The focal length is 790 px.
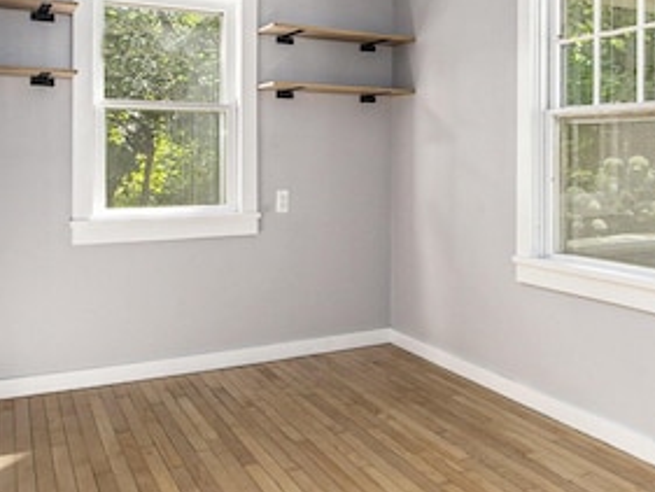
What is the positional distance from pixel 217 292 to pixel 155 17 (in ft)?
5.27

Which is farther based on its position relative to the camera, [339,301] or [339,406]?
[339,301]

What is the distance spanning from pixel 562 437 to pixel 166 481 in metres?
1.69

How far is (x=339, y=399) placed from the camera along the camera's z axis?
4.14 metres

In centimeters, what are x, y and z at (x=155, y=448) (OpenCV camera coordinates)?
(-71, 85, 359)

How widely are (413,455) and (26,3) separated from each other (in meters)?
2.79

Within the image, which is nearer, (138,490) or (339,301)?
(138,490)

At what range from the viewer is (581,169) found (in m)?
3.66

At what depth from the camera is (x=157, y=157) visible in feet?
15.0

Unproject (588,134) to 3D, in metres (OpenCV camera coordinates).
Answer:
(1.24, -0.53, 3.59)

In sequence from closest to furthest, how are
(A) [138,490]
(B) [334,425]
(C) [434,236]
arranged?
(A) [138,490] → (B) [334,425] → (C) [434,236]

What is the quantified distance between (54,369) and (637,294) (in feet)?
9.80

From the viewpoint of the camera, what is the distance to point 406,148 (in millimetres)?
4942

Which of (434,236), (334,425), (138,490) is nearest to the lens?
(138,490)

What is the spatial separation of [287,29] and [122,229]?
143 cm

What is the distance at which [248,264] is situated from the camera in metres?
4.80

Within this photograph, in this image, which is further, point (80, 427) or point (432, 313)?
point (432, 313)

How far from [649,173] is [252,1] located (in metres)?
2.56

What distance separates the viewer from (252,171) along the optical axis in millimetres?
4742

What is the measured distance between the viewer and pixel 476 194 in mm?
4292

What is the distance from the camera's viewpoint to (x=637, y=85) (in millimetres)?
3227

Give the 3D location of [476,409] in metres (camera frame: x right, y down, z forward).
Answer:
(0.75, 0.80, 3.94)

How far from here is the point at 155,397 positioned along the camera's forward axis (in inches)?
168
